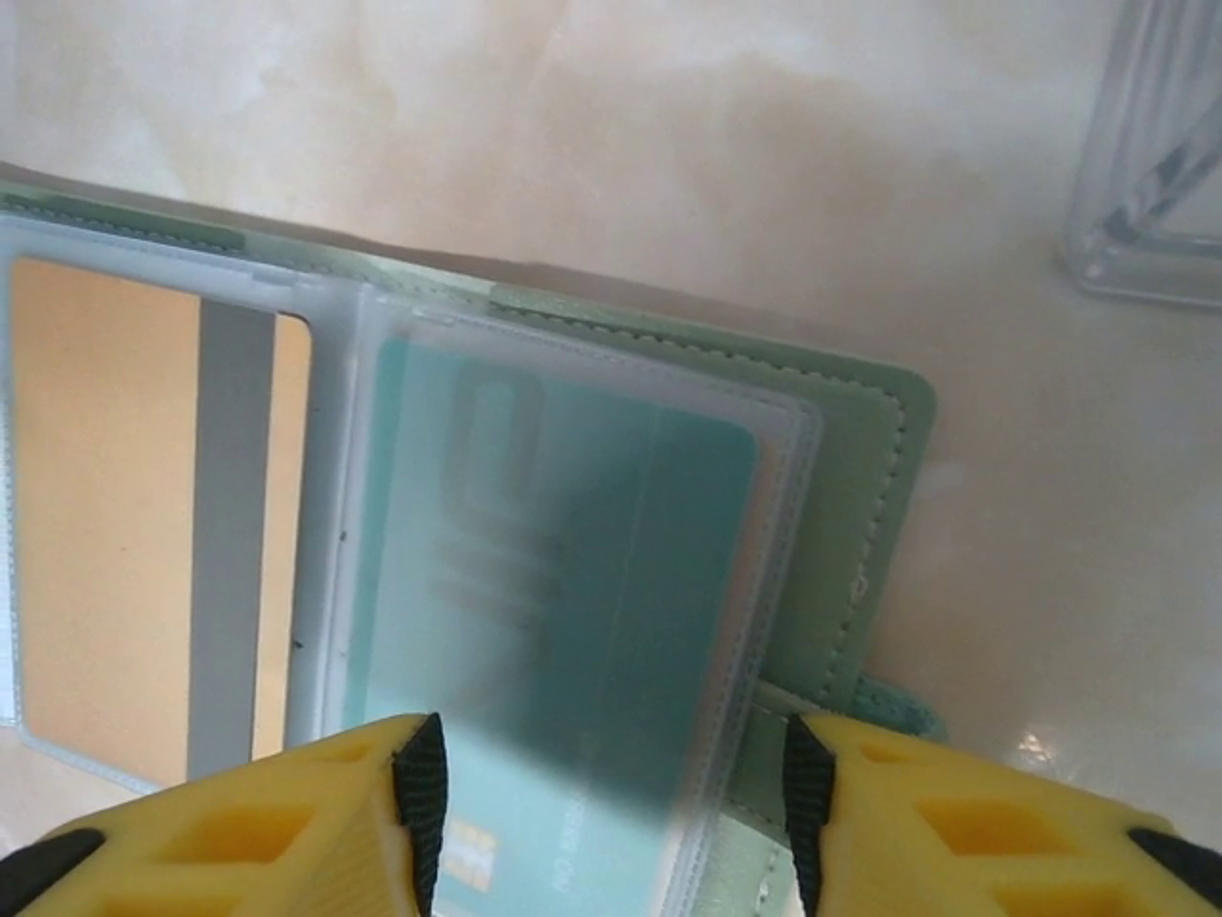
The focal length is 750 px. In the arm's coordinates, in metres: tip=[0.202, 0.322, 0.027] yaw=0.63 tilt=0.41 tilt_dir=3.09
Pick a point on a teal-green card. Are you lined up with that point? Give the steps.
Teal-green card: pixel (554, 575)
Going straight down, the gripper lands at: (638, 711)
Error right in the image ≈ -0.013 m
Error up in the image ≈ 0.017 m
Image right, in the arm's axes = (cos(yaw), sin(yaw)) = (cos(0.63), sin(0.63)) = (0.808, 0.589)
Image up, in the arm's axes = (-sin(yaw), cos(yaw)) = (-0.589, 0.808)
Move = error right × image right + error up × image up = -0.013 × (0.808, 0.589) + 0.017 × (-0.589, 0.808) = (-0.021, 0.006) m
Target = tip + move = (0.202, 0.322) + (-0.021, 0.006) = (0.181, 0.328) m
Distance to move = √((-0.021)² + 0.006²) = 0.022 m
Lined up (within 0.02 m)? 0.022 ≥ 0.02, so no
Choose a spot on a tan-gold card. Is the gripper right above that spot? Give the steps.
Tan-gold card: pixel (115, 497)
Going straight down, the gripper lands at: (638, 711)
Error right in the image ≈ -0.088 m
Error up in the image ≈ 0.025 m
Image right, in the arm's axes = (cos(yaw), sin(yaw)) = (cos(0.63), sin(0.63)) = (0.808, 0.589)
Image up, in the arm's axes = (-sin(yaw), cos(yaw)) = (-0.589, 0.808)
Move = error right × image right + error up × image up = -0.088 × (0.808, 0.589) + 0.025 × (-0.589, 0.808) = (-0.086, -0.032) m
Target = tip + move = (0.202, 0.322) + (-0.086, -0.032) = (0.116, 0.290) m
Distance to move = √((-0.086)² + (-0.032)²) = 0.092 m
Lined up (within 0.02 m)? 0.092 ≥ 0.02, so no
